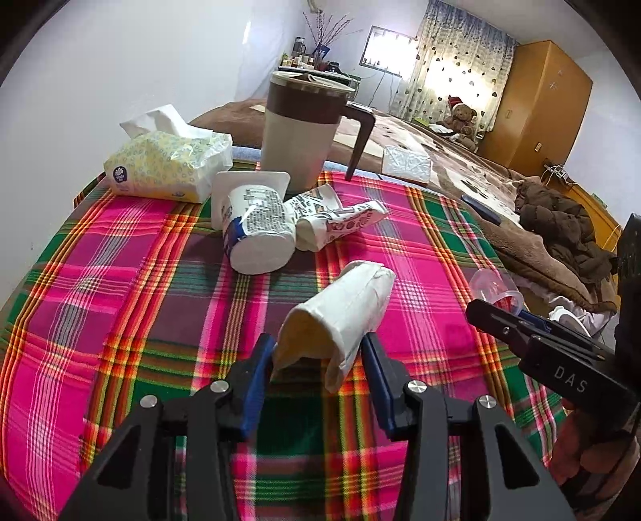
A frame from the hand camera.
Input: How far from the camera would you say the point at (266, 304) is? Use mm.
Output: 165 millimeters
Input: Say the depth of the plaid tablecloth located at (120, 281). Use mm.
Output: 143 millimeters
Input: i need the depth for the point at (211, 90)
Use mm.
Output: 1133 millimeters
